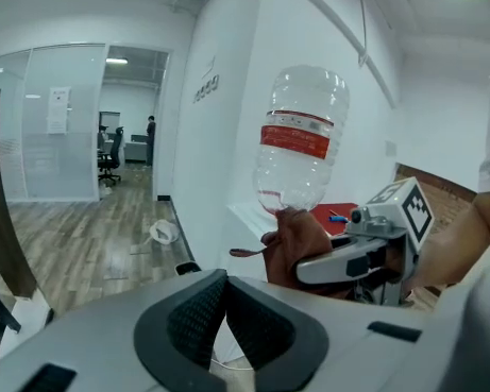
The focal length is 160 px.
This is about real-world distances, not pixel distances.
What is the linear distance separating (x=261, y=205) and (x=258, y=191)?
112 millimetres

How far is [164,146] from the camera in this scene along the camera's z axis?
213.0 cm

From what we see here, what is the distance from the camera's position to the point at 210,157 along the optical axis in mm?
963

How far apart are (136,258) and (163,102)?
2.066m

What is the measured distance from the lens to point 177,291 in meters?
0.069

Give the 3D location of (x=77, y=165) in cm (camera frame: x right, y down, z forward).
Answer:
(-236.3, -45.6, 155.3)

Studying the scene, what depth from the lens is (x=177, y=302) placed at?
0.060 m

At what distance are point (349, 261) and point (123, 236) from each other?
6.207 ft

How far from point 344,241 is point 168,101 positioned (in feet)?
8.400

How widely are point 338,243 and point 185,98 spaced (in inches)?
83.83

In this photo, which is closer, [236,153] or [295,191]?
[295,191]

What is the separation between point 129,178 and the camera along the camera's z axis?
10.653 ft

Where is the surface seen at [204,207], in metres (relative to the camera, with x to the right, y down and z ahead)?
(-0.271, 0.078, 1.052)

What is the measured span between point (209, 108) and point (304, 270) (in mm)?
1116

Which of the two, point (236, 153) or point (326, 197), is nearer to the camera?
point (236, 153)

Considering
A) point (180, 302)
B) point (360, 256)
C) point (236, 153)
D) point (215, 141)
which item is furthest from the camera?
point (215, 141)

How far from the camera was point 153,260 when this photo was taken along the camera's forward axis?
1203 millimetres

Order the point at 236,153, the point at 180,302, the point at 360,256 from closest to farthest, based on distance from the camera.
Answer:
the point at 180,302 → the point at 360,256 → the point at 236,153

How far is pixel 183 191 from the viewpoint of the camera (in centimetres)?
161.3

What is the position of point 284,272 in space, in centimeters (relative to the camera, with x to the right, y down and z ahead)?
(4.3, 8.1, 16.0)

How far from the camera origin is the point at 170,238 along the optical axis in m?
1.520

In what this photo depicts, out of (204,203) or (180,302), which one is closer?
(180,302)

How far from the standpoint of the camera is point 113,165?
2764 mm
